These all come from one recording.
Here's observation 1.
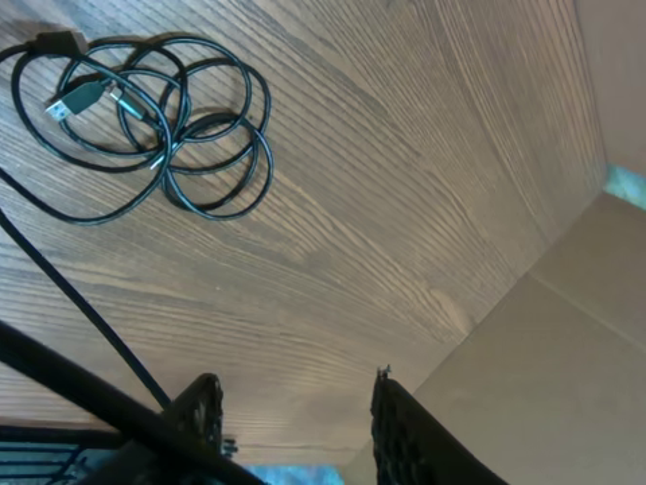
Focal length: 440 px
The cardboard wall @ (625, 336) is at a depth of 78 cm.
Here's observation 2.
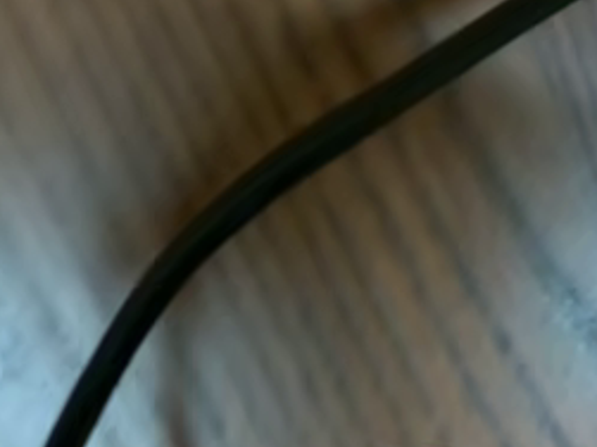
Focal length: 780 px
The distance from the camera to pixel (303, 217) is 12 cm.
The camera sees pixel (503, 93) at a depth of 12 cm.
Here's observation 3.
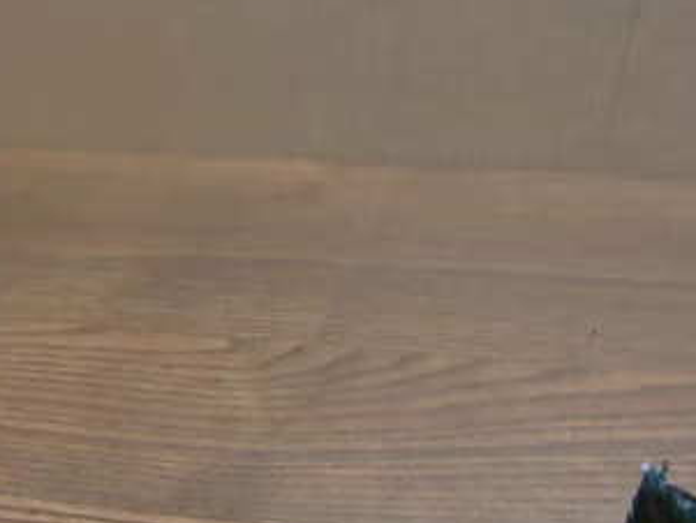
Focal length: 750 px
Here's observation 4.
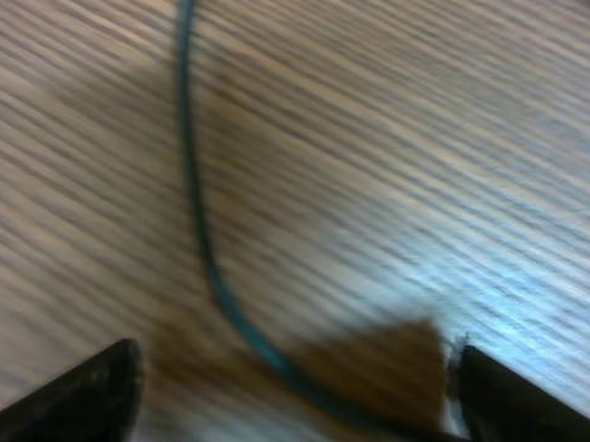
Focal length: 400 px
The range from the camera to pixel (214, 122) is 11 cm.
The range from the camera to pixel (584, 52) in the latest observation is 11 cm.
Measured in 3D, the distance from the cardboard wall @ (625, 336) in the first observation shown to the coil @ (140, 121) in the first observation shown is 84 cm.
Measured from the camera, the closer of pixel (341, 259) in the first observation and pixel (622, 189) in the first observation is pixel (341, 259) in the first observation.
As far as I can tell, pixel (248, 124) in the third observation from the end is 12 cm from the camera.
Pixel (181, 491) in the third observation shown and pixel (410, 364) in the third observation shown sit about 14 cm from each other.
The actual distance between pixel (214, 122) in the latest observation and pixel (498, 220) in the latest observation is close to 8 cm.
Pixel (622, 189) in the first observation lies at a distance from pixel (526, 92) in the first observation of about 43 cm.
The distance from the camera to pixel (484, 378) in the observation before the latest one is 39 cm.
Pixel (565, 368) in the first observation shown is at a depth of 81 cm.
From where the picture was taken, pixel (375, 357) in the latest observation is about 11 cm away.
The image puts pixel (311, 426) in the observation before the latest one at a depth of 35 cm.
